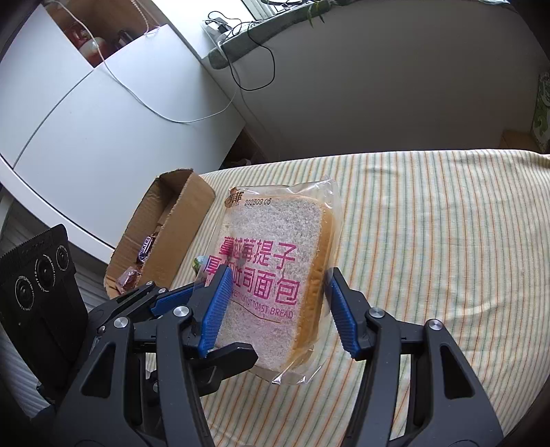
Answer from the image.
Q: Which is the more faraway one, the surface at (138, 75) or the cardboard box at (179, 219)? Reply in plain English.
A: Of the surface at (138, 75) and the cardboard box at (179, 219), the one with the larger depth is the surface at (138, 75).
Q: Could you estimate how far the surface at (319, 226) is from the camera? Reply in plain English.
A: The surface at (319, 226) sits 97mm from the camera.
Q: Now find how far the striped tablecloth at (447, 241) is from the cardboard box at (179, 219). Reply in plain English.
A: Measured in 3D, the distance from the cardboard box at (179, 219) to the striped tablecloth at (447, 241) is 334mm.
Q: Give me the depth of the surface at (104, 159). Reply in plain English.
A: The z-distance from the camera to the surface at (104, 159) is 361mm.
